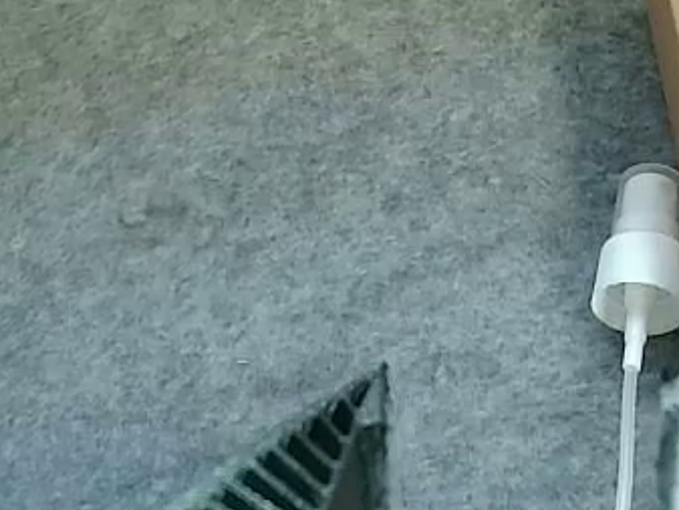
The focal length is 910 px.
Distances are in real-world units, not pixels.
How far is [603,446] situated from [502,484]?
25mm

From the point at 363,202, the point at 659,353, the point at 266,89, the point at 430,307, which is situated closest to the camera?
the point at 659,353

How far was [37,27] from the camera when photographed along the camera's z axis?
0.343 meters

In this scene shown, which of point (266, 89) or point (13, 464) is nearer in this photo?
point (13, 464)

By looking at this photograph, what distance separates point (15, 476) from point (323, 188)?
114 millimetres

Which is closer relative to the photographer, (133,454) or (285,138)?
(133,454)

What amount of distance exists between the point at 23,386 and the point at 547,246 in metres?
0.148

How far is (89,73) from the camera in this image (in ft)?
1.059

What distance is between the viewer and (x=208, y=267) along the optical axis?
0.870 ft

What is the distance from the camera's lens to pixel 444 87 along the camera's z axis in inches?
11.18

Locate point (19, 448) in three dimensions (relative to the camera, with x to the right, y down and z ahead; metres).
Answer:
(-0.083, 0.051, 0.246)

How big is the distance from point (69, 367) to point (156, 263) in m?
0.038

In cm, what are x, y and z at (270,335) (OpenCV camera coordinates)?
(-1.8, 2.2, 24.8)

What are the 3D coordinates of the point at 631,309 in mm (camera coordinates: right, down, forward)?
(70, 13, 213)

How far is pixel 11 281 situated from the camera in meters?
0.278

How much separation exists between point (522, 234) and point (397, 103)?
6.4 cm

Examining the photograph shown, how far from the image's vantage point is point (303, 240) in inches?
10.36

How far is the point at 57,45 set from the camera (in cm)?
33.5

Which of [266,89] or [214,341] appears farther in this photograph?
[266,89]

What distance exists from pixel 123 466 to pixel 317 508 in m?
0.142

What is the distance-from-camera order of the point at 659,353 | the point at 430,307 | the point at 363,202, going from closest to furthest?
the point at 659,353, the point at 430,307, the point at 363,202

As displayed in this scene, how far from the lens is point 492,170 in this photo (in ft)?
0.860

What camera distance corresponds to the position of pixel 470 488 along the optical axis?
21.2 centimetres
